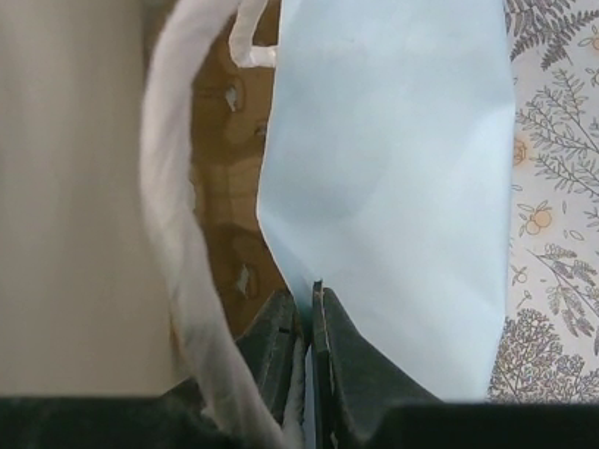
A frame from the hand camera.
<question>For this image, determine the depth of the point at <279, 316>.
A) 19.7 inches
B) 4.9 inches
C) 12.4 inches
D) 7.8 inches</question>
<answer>B</answer>
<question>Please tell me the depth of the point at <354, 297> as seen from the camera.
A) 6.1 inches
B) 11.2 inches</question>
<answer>A</answer>
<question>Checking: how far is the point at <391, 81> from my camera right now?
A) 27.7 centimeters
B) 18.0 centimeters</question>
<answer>B</answer>
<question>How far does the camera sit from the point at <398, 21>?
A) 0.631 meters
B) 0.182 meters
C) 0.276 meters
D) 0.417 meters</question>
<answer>B</answer>
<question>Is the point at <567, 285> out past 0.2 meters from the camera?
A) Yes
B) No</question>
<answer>A</answer>
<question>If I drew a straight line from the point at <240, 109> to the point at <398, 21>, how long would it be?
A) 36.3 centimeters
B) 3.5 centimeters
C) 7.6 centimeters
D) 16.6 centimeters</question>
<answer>D</answer>
